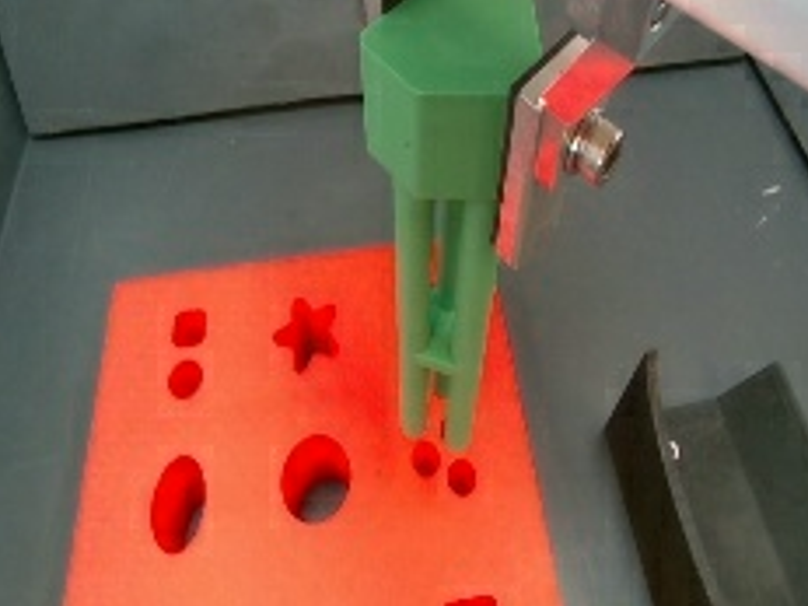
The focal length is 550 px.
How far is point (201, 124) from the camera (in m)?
0.460
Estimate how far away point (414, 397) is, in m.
0.205
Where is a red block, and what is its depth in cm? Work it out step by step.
Location: (204, 576)
Endpoints: (85, 486), (536, 486)
Size in pixels = 536 - 85 = 451 px
Real size ≈ 23.0 cm
Distance from the camera = focal length × real size / size in pixels = 550 × 23.0 / 451 = 28.0 cm
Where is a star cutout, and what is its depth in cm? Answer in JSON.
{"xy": [309, 331], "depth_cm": 33.7}
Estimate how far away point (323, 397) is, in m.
0.301
